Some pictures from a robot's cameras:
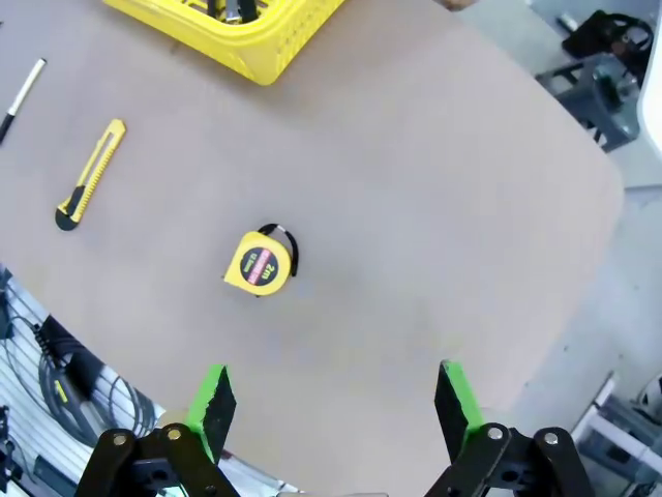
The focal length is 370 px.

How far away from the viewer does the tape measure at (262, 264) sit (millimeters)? ~368 mm
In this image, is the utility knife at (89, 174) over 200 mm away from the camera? Yes
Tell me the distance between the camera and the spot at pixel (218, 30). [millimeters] ~189 mm
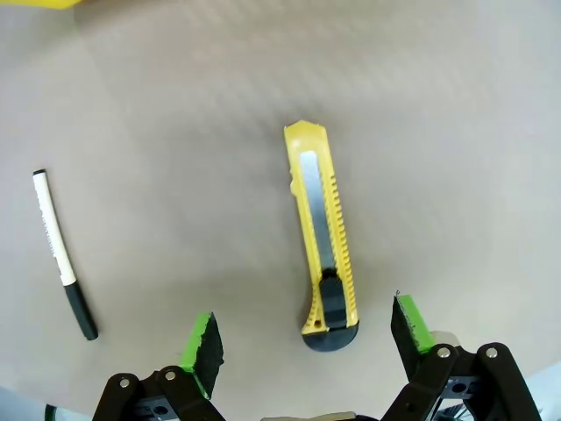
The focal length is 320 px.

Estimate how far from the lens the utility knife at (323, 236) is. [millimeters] ~179 mm
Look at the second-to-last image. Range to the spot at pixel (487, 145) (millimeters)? ~394 mm
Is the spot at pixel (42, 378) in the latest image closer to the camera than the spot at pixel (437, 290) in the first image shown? Yes
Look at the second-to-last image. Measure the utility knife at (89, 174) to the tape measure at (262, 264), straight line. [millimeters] ~234 mm
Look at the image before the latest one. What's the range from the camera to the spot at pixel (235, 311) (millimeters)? ~391 mm
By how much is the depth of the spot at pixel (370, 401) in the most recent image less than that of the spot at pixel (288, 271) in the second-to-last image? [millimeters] 149 mm
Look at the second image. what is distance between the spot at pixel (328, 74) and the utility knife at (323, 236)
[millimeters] ~92 mm
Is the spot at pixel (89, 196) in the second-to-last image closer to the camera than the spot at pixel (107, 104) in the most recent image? No
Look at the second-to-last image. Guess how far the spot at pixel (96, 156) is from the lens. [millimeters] ~364 mm
